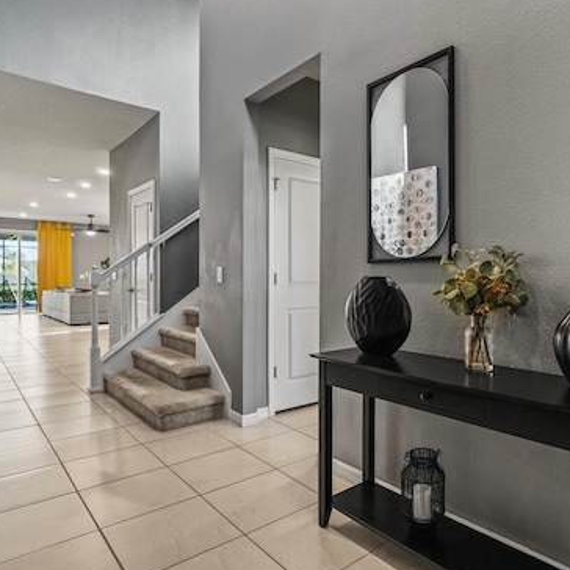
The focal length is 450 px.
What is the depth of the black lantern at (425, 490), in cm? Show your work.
Opposite edges: (422, 447), (422, 525)
True size ≈ 31.0 cm
Size in the image = 525 - 447 = 78 px
Distance from the camera = focal length × true size / size in the image = 450 × 31.0 / 78 = 178.8 cm
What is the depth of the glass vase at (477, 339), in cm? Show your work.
Opposite edges: (478, 313), (479, 372)
True size ≈ 21.3 cm
Size in the image = √((479 - 478)² + (372 - 313)²) = 59 px
Distance from the camera = focal length × true size / size in the image = 450 × 21.3 / 59 = 162.5 cm
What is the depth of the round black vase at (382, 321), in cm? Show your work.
Opposite edges: (378, 276), (378, 357)
True size ≈ 34.2 cm
Size in the image = 357 - 276 = 81 px
Distance from the camera = focal length × true size / size in the image = 450 × 34.2 / 81 = 190.0 cm
